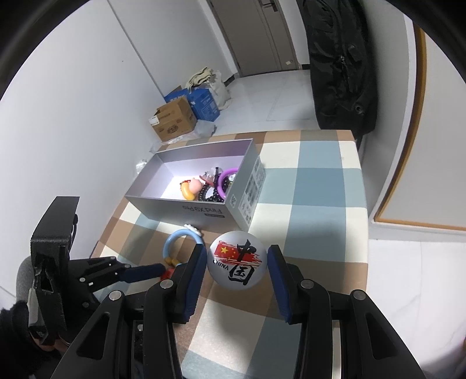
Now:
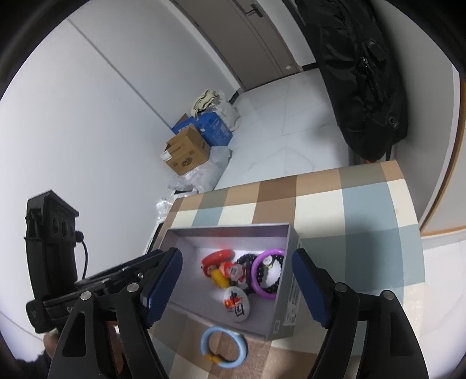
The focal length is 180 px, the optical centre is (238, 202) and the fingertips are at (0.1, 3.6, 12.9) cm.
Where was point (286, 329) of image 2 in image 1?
[241, 217]
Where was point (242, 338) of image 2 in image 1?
[201, 240]
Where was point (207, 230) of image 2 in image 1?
[189, 150]
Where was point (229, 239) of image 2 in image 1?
[204, 161]
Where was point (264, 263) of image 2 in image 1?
[229, 179]
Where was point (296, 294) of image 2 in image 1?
[252, 196]
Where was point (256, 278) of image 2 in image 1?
[221, 186]
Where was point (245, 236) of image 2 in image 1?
[217, 156]
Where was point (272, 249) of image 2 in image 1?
[236, 167]
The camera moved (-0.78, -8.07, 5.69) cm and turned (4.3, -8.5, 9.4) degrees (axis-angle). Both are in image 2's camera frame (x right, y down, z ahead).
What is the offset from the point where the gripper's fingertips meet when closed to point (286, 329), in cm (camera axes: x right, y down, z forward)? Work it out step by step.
Same point in image 1: (241, 217)
Lens distortion: too large to triangulate
Depth ~ 12.2 cm
Right of the camera ~ 4.1 cm
Down from the camera ~ 10.8 cm
Offset = (right, down, depth) - fingertips = (4.1, 10.8, 12.2) - (0.1, 3.6, 12.9) = (4.0, 7.2, -0.7) cm
Between the fingers? no
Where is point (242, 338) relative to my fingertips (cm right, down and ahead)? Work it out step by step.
Same point in image 1: (201, 240)
Lens distortion: too large to triangulate
Depth ~ 15.6 cm
Right of the camera ~ 0.5 cm
Down from the camera ~ 14.9 cm
Offset = (right, down, depth) - fingertips = (0.5, 14.9, 15.6) - (0.1, 3.6, 12.9) = (0.4, 11.3, 2.7) cm
Between the fingers? no
